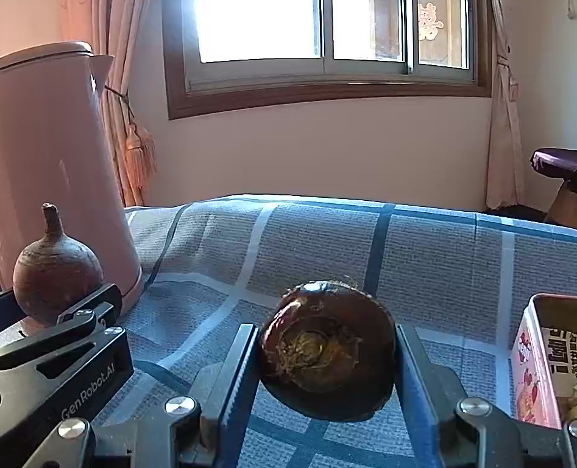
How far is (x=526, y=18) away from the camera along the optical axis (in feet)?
5.761

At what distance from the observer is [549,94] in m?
1.833

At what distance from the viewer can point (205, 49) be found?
1.073 metres

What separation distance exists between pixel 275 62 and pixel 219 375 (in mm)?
1268

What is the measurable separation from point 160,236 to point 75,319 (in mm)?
256

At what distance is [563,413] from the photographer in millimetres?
159

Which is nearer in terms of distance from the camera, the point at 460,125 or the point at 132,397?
the point at 132,397

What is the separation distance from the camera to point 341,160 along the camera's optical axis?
1415 mm

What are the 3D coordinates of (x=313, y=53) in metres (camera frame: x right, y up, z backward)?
(0.083, 0.687, -1.303)

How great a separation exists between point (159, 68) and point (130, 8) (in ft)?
0.733

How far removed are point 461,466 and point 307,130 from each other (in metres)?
1.293

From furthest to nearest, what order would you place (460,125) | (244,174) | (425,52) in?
(460,125)
(425,52)
(244,174)

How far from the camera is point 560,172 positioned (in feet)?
4.815

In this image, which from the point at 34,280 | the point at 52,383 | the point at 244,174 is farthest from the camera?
the point at 244,174

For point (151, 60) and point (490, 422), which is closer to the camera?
point (490, 422)

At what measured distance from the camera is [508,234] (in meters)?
0.261

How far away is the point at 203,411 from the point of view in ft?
0.254

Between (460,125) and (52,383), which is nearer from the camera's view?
(52,383)

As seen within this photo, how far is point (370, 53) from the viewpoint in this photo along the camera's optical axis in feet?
4.837

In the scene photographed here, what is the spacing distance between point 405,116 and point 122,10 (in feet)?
4.086

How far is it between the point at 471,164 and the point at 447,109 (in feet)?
1.423

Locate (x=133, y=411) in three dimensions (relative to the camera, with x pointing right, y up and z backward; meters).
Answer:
(-0.095, -0.106, -0.194)

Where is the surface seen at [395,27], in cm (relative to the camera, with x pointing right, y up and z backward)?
(47.7, 97.2, -150.5)
